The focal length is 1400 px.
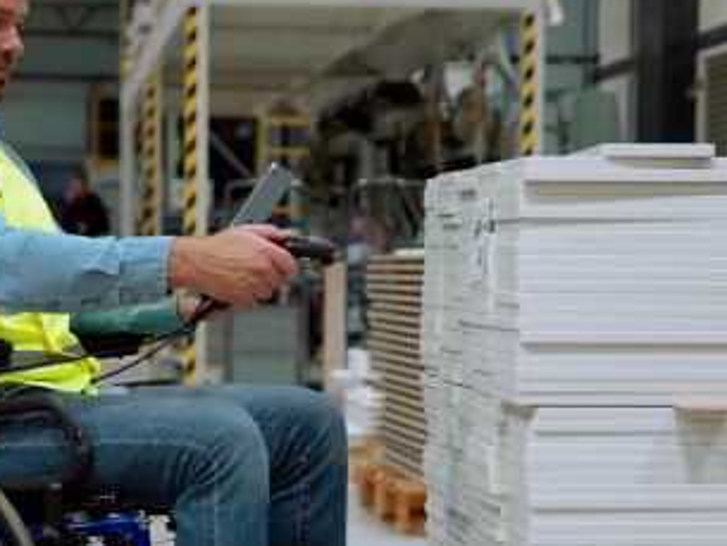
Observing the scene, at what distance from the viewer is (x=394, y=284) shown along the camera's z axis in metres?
5.74

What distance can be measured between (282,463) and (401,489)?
8.69 ft

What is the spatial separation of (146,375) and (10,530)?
8.62 meters

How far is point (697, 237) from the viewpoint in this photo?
2.41m

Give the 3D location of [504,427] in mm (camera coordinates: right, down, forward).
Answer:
(246, 273, 2516)

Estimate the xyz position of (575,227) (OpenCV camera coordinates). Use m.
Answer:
(0.35, -0.08, 2.40)

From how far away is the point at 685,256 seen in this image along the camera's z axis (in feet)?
7.90

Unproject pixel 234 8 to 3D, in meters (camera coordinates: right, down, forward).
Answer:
(-0.80, -1.64, 8.66)

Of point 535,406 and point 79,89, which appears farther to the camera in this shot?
point 79,89

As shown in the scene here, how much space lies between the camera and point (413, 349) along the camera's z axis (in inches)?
210

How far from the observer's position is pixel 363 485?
569 centimetres

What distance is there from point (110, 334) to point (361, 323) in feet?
21.9

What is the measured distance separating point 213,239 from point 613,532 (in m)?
0.82

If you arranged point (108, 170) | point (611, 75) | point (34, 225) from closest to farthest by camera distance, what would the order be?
1. point (34, 225)
2. point (611, 75)
3. point (108, 170)

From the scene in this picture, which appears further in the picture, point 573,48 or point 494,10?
point 573,48

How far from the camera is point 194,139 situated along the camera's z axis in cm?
784

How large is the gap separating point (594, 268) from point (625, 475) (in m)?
0.35

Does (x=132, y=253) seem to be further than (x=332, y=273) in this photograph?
No

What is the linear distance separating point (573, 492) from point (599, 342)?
251mm

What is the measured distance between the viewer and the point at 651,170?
2415mm

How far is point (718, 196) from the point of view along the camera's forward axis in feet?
7.99

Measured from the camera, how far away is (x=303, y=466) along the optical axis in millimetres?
2516

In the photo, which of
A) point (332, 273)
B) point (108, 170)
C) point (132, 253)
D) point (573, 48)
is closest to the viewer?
point (132, 253)
